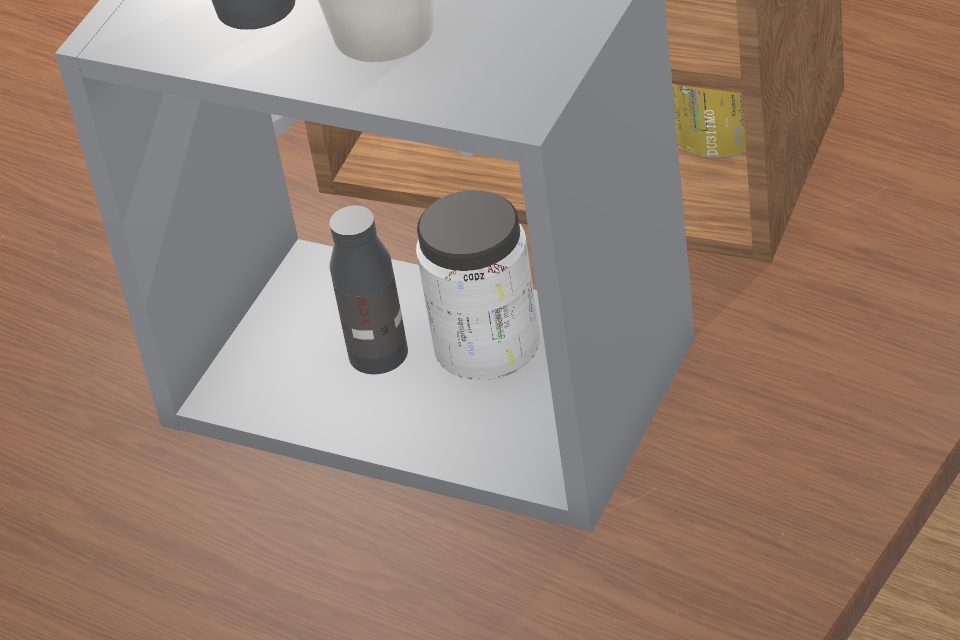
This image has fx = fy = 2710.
the jar at (x=477, y=285)/the surface at (x=77, y=208) closer to camera ... jar at (x=477, y=285)
the surface at (x=115, y=391)/the surface at (x=314, y=104) closer to camera ... surface at (x=314, y=104)
the surface at (x=452, y=11)/the surface at (x=839, y=52) closer to camera ... surface at (x=452, y=11)
the bottle at (x=366, y=293) observed depth (m) ... 1.83
